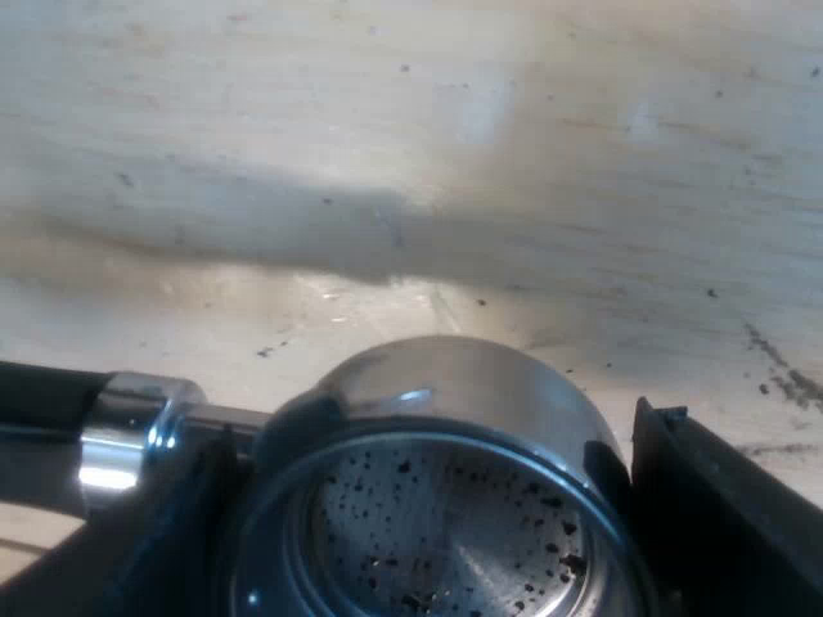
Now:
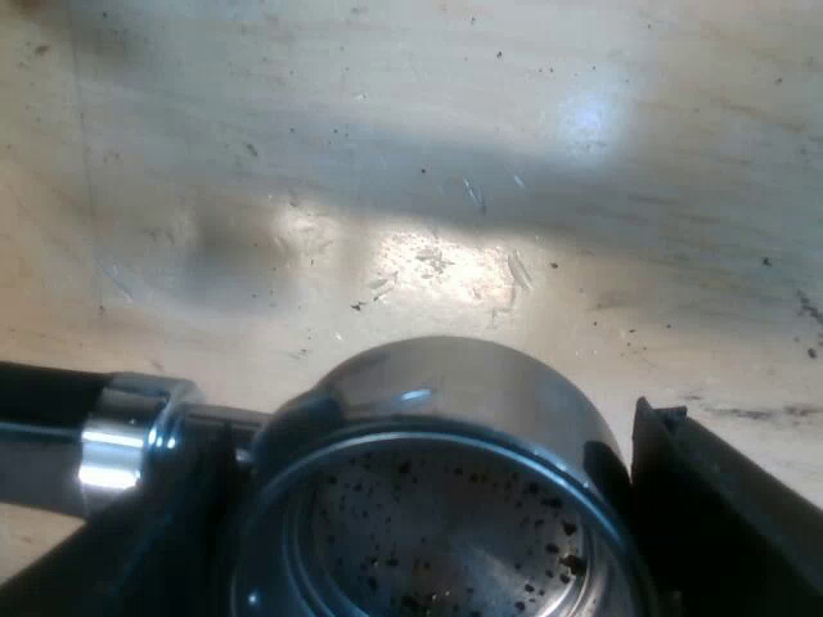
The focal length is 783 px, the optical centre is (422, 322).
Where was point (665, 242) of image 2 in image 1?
[600, 274]
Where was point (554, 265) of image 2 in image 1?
[481, 302]
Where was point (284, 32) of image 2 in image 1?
[152, 45]
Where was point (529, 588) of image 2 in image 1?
moved
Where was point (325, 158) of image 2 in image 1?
[213, 188]
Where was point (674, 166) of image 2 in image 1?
[607, 191]
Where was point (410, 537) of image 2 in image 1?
moved
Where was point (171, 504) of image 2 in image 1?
on the gripper
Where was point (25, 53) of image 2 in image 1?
out of view
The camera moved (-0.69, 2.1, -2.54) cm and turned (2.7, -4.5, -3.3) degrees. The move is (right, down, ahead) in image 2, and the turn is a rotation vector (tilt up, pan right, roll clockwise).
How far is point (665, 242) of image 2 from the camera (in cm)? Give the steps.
Match in image 1: (600, 274)
Lens distortion: small
With the camera's turn undone = (600, 274) rotated by (-2.7, 4.5, 3.3) degrees = (667, 323)
Parallax in y = 323 − 242 = 81 px
Pixels from centre = 323 − 322 = 1 px
Depth = (focal length × move down − pixels from centre × move ahead) / parallax = (783 × 2.1 − 1 × (-2.54)) / 81 = (1644.3 − (-2.54)) / 81 = 1646.84 / 81 = 20.3 cm
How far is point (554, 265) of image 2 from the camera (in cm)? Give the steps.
Match in image 1: (481, 302)
Lens distortion: small
With the camera's turn undone = (481, 302) rotated by (-2.7, 4.5, 3.3) degrees = (543, 344)
Parallax in y = 344 − 265 = 79 px
Pixels from centre = 344 − 322 = 22 px
Depth = (focal length × move down − pixels from centre × move ahead) / parallax = (783 × 2.1 − 22 × (-2.54)) / 79 = (1644.3 − (-55.88)) / 79 = 1700.18 / 79 = 21.5 cm
